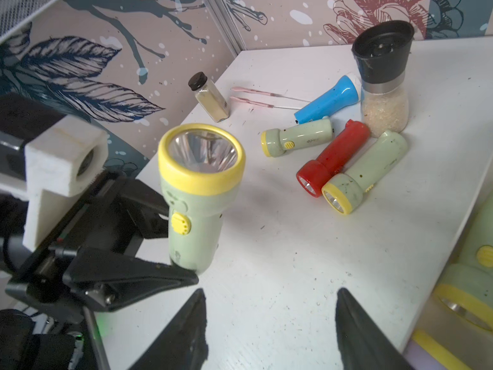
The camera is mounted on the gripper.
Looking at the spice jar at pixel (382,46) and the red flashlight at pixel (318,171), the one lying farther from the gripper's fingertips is the spice jar.
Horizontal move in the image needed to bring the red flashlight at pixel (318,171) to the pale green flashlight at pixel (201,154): left.
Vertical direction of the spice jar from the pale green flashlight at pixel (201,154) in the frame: up
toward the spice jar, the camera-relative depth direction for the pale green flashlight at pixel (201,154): farther
